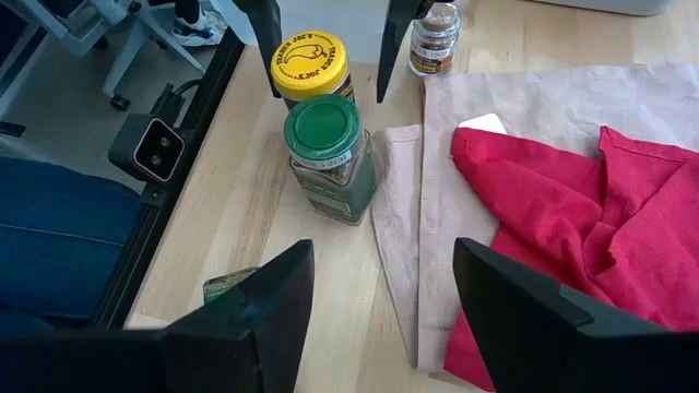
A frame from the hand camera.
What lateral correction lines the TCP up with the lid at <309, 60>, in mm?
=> left 35 mm
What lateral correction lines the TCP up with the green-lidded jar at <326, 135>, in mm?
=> left 24 mm
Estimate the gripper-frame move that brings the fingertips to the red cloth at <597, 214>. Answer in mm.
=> right 164 mm; down 43 mm; forward 132 mm
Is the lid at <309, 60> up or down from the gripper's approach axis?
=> up
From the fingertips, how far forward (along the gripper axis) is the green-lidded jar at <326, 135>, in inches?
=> ~4.0 in
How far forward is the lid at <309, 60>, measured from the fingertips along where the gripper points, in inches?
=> ~5.4 in
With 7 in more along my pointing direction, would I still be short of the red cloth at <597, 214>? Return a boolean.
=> false
